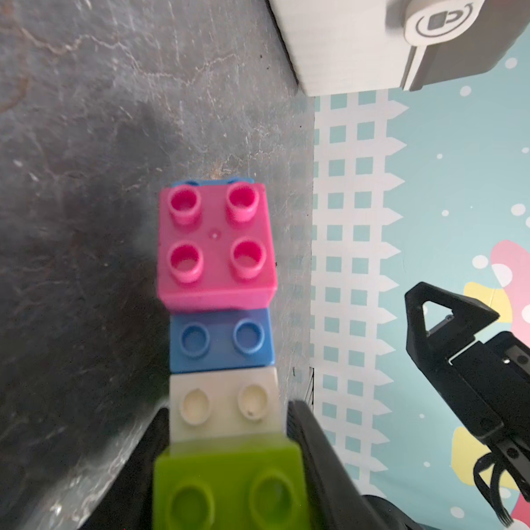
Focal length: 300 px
How wide do my fingers need to spread to hold the pink square brick at 217,271? No need to be exact. Tell me briefly.
The pink square brick at 217,271: about 3 cm.

Depth reading at the lime green brick at 225,482? No need to be exact. Tell me briefly.
7 cm from the camera.

